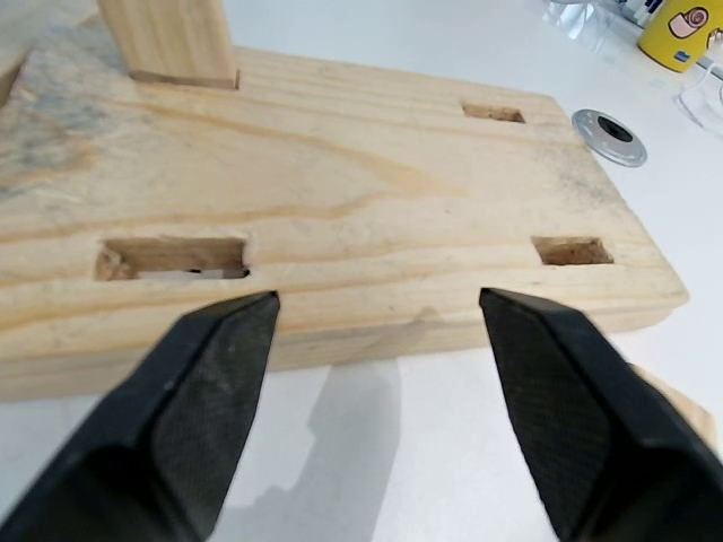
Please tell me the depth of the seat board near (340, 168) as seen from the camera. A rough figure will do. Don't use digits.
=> One hundred twenty-six millimetres.
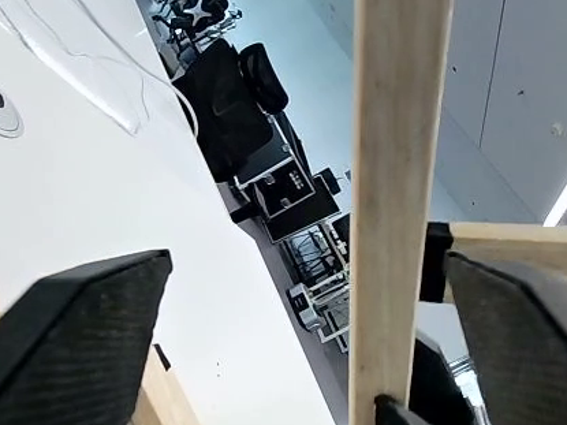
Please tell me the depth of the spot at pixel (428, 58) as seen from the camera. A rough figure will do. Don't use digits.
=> Ninety-five millimetres.
